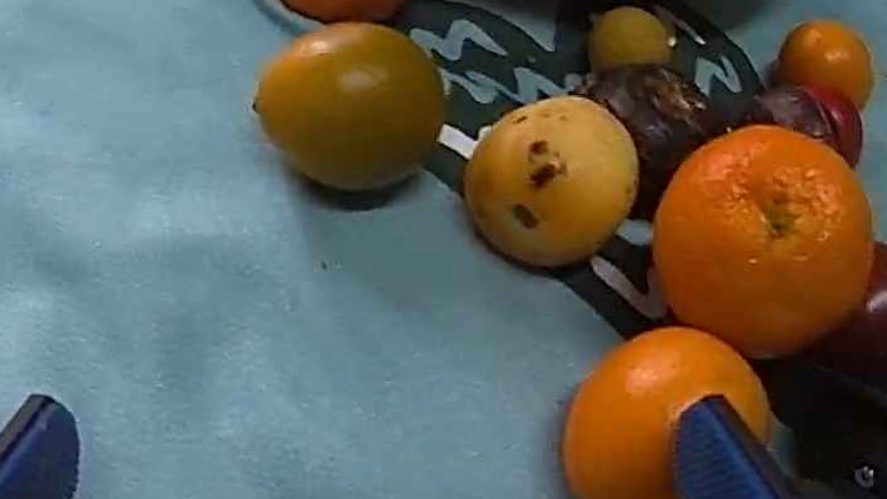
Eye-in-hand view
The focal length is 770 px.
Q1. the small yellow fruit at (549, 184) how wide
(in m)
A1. 0.039 m.

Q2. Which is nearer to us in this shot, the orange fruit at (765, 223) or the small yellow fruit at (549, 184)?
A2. The orange fruit.

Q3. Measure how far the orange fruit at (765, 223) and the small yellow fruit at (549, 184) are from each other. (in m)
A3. 0.046 m.

